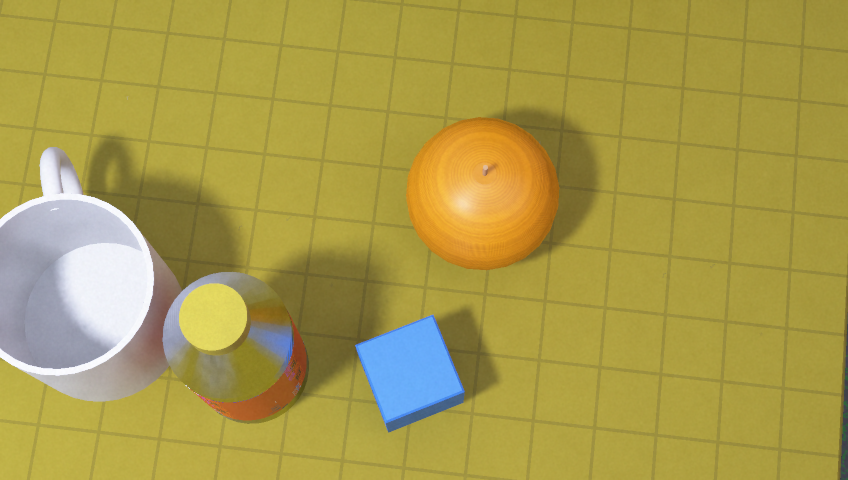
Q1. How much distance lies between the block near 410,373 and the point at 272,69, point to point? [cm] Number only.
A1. 20.0

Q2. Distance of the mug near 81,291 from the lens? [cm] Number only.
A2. 76.5

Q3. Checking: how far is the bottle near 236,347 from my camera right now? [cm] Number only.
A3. 63.1

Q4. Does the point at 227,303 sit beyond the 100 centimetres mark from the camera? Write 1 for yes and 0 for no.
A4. 0

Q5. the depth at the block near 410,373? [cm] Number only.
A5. 71.4

